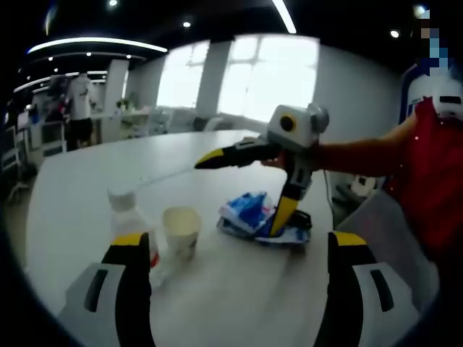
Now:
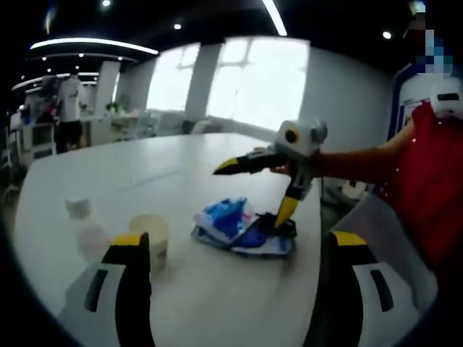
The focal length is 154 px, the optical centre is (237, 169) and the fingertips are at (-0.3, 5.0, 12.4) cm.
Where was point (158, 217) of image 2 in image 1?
[191, 209]
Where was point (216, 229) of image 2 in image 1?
[241, 220]
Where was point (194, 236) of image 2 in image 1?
[220, 228]
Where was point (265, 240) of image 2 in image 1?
[284, 230]
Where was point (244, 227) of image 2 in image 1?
[265, 219]
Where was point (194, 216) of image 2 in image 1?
[220, 209]
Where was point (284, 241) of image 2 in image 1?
[301, 231]
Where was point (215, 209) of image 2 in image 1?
[238, 202]
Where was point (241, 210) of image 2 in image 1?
[261, 204]
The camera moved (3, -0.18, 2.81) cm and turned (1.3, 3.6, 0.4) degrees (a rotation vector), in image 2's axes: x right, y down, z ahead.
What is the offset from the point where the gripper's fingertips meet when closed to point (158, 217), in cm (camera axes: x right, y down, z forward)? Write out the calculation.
Same point in image 1: (191, 209)
Lens distortion: too large to triangulate
Depth by eye ≈ 22.3 cm
Right of the camera ≈ -13.2 cm
Down from the camera ≈ 8.1 cm
From the fingertips = (right, down, depth) − fingertips = (-13.2, 8.1, 22.3) − (-0.3, 5.0, 12.4) = (-12.9, 3.1, 9.9) cm
Between the fingers? no
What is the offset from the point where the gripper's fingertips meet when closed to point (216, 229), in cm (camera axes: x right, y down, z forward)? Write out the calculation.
Same point in image 1: (241, 220)
Lens distortion: too large to triangulate
Depth by eye ≈ 28.4 cm
Right of the camera ≈ -4.2 cm
Down from the camera ≈ 11.8 cm
From the fingertips = (right, down, depth) − fingertips = (-4.2, 11.8, 28.4) − (-0.3, 5.0, 12.4) = (-3.9, 6.8, 16.0) cm
Between the fingers? no
